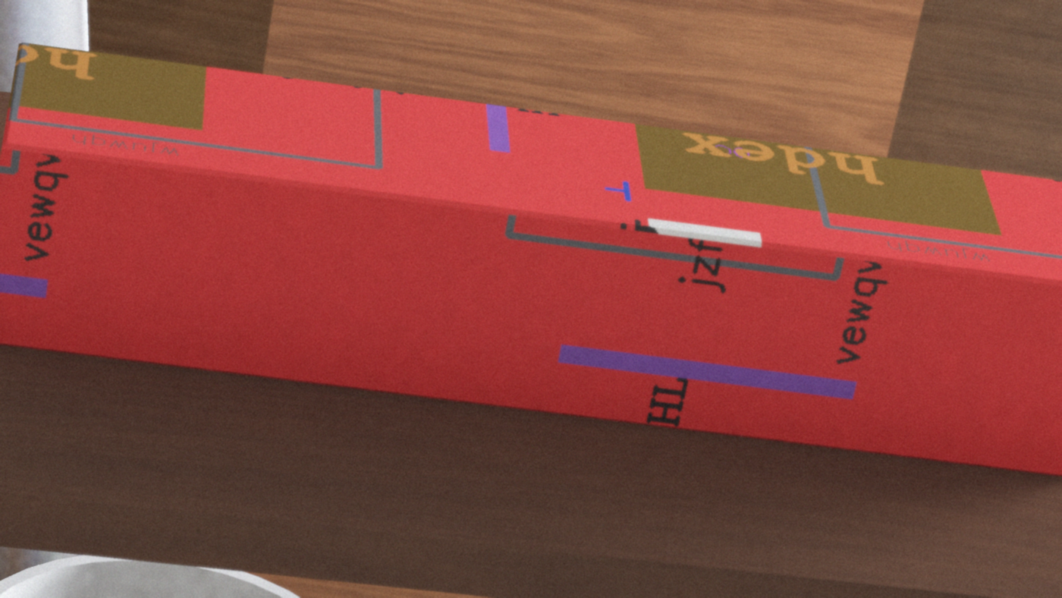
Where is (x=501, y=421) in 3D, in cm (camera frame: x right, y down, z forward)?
(-0.5, 2.2, 71.7)

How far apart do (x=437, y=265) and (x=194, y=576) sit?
0.141m

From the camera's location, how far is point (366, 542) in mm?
677

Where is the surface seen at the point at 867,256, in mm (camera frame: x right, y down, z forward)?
(61, -8, 710)

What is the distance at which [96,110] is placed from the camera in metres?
0.709

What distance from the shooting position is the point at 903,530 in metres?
0.707

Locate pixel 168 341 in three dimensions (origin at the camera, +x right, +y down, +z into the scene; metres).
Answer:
(-0.066, 0.008, 0.711)

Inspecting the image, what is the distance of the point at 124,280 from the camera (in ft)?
2.312

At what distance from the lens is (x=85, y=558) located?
2.672 feet

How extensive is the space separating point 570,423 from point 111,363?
0.278 ft

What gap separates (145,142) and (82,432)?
5.4 cm

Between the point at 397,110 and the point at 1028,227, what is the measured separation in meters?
0.120

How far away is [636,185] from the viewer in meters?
0.719

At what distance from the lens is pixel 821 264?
0.710 metres

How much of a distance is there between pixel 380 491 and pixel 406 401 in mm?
33

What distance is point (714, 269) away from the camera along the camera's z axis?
709 millimetres

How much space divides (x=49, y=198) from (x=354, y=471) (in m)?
0.073

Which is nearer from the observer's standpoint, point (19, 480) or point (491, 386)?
point (19, 480)

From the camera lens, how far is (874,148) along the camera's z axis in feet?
7.856

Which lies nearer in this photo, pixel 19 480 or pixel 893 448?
pixel 19 480
